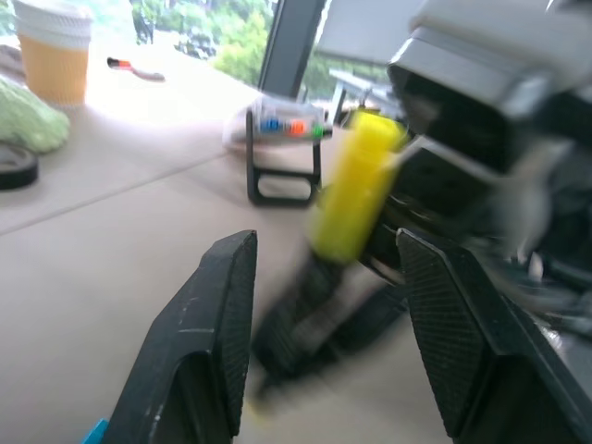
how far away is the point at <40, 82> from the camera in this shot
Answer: about 38.2 cm
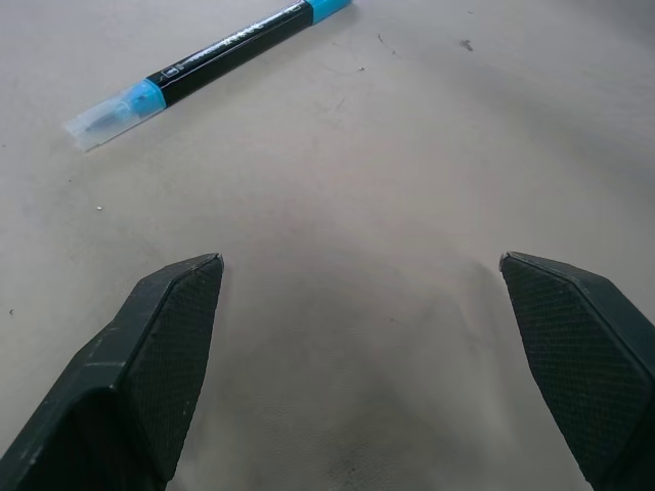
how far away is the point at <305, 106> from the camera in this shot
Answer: about 14.7 cm
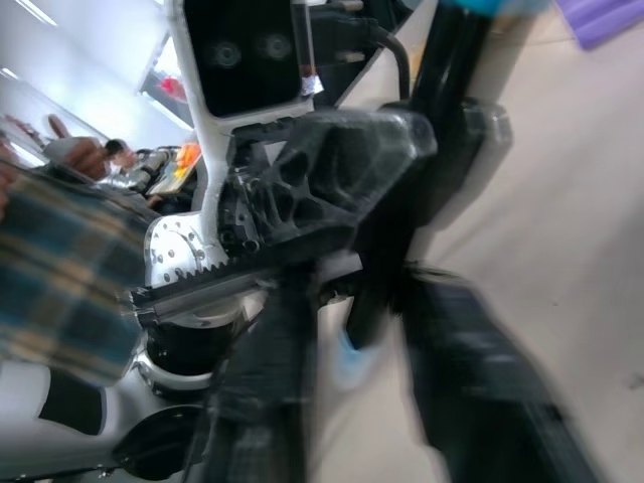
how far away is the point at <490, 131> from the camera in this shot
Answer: about 6.2 cm
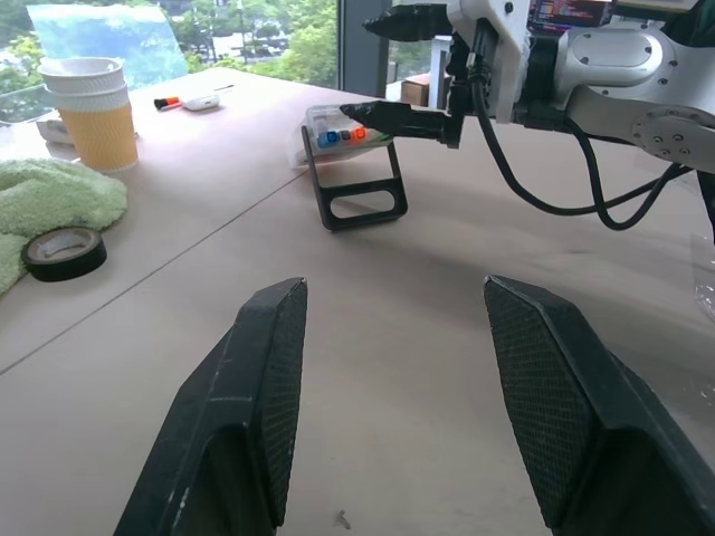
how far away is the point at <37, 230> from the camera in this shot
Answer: about 31.9 cm
